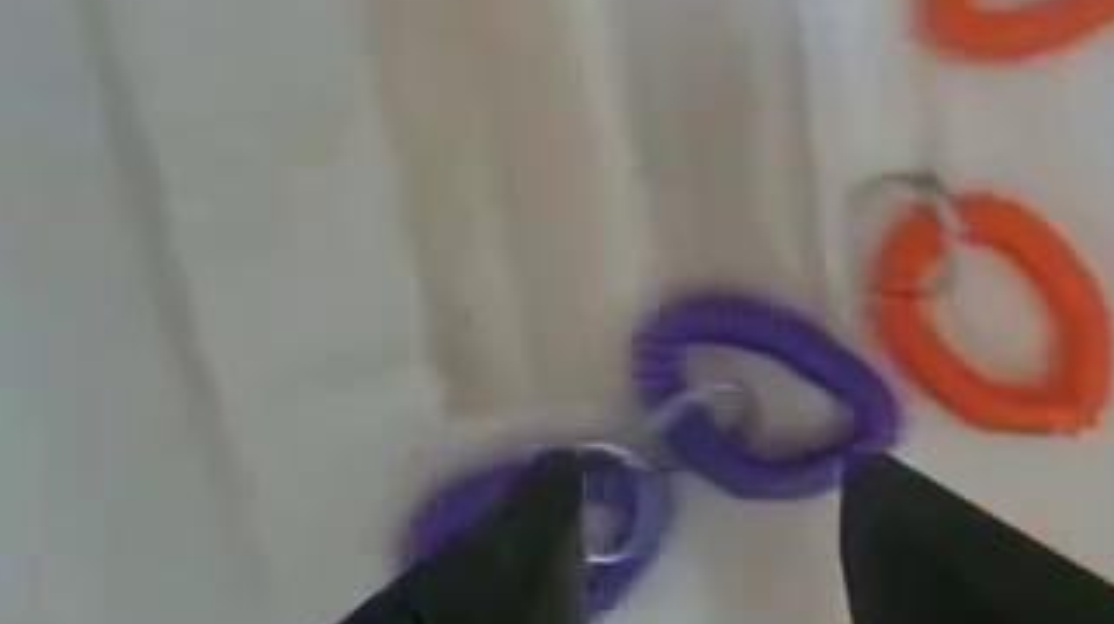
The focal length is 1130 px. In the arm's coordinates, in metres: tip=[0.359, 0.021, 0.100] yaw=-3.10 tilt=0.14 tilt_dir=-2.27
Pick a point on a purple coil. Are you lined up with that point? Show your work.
Purple coil: pixel (723, 320)
Where the gripper would land: (610, 252)
Gap right in the image ≈ 0.021 m
Gap up in the image ≈ -0.013 m
Image right, in the arm's axes = (cos(yaw), sin(yaw)) = (cos(-3.10), sin(-3.10)) = (-0.999, -0.042)
Image up, in the arm's axes = (-sin(yaw), cos(yaw)) = (0.042, -0.999)
Move = gap right · image right + gap up · image up = 0.021 · (-0.999, -0.042) + (-0.013) · (0.042, -0.999) = (-0.022, 0.012) m
Target = tip + move = (0.359, 0.021) + (-0.022, 0.012) = (0.337, 0.033) m
Distance to move = √((-0.022)² + 0.012²) = 0.025 m
Lined up (within 0.02 m)? 0.025 ≥ 0.02, so no
